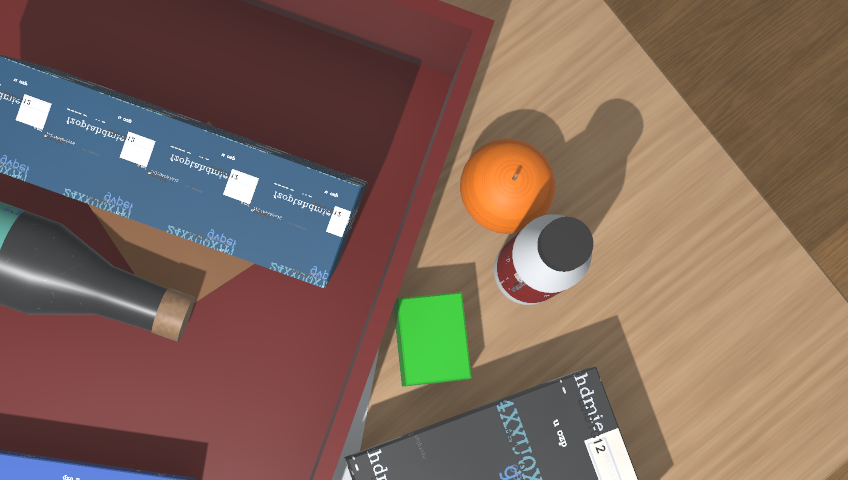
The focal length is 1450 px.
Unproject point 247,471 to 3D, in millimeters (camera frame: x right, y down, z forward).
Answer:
(-113, 148, 928)

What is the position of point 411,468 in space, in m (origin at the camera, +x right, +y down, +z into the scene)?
(-0.008, 0.137, 0.874)

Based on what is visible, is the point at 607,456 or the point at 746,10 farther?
the point at 746,10

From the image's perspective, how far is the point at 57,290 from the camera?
0.88m

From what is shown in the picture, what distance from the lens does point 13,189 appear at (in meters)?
0.94

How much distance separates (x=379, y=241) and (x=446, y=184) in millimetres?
59

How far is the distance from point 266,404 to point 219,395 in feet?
0.10

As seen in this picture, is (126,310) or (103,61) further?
(103,61)

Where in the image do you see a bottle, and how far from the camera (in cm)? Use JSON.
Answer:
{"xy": [544, 259], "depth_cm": 82.4}

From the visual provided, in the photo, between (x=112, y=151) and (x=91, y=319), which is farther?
(x=91, y=319)

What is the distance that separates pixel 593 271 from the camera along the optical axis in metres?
0.97

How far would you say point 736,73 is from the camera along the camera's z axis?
1.96 metres

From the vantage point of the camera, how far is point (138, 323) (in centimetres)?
89.7

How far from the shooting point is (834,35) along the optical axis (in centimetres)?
197.7

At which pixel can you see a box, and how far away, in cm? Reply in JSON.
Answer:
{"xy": [174, 172], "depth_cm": 78.9}

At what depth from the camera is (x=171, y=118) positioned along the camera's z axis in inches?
31.01

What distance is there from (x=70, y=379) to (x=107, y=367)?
0.02 metres

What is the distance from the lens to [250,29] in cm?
96.5

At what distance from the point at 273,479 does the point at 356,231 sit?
169 millimetres
